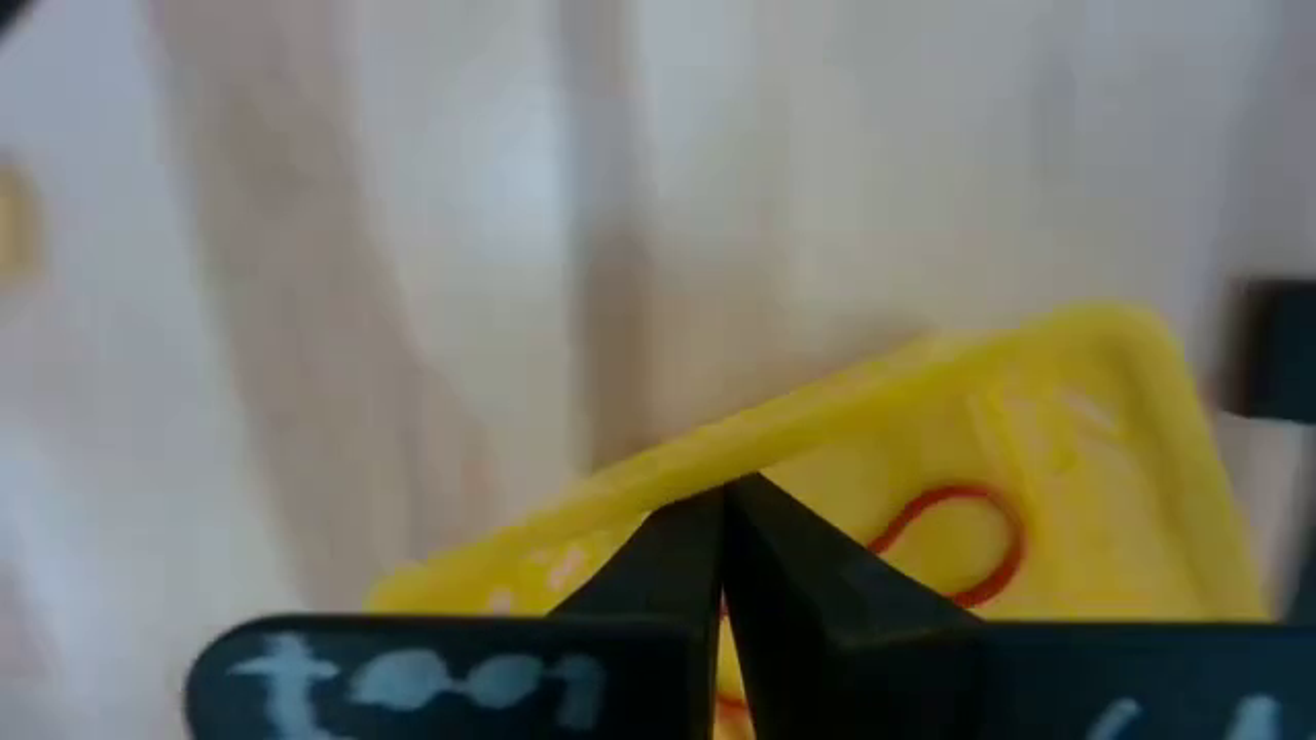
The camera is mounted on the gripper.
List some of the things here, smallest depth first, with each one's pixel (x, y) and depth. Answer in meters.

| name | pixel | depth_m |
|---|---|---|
| yellow plastic tray | [1090, 424] | 0.126 |
| red string | [1010, 562] | 0.134 |

